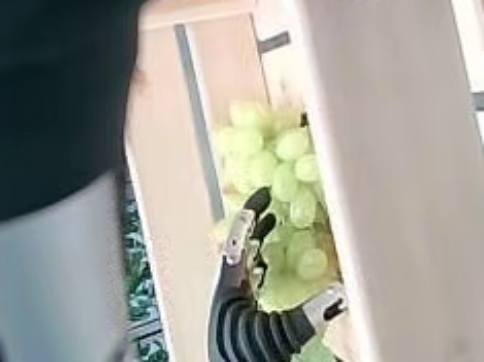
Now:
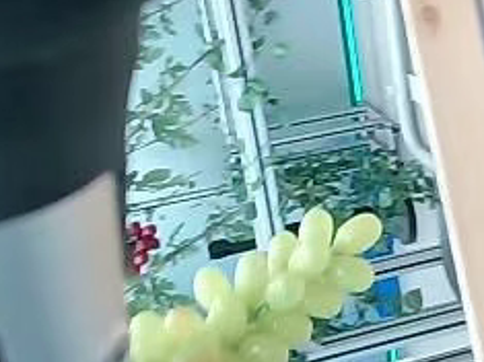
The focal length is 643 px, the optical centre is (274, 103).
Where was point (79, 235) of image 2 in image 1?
on the gripper
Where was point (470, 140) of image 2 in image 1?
[182, 198]
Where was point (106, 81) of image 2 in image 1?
on the gripper
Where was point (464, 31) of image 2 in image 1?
[174, 91]
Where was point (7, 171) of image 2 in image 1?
on the gripper
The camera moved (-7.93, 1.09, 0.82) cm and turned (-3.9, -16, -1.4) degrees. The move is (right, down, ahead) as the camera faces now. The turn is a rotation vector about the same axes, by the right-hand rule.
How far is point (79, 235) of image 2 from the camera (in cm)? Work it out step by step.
Match in image 1: it moves with the camera, so can't triangulate
Estimated depth ≈ 6.8 cm
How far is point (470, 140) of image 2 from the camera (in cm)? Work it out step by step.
Match in image 1: (182, 198)
Lens distortion: small
With the camera's turn undone = (182, 198) rotated by (3.9, 16, 1.4) degrees = (361, 153)
Disparity in x = 361 - 470 = -109 px
Pixels from centre = 361 - 274 = 87 px
Depth = (focal length * move right - pixels from centre * move ahead) / disparity = (643 * (-7.93) - 87 * 0.82) / (-109) = (-5098.99 - 71.34) / (-109) = -5170.33 / (-109) = 47.4 cm
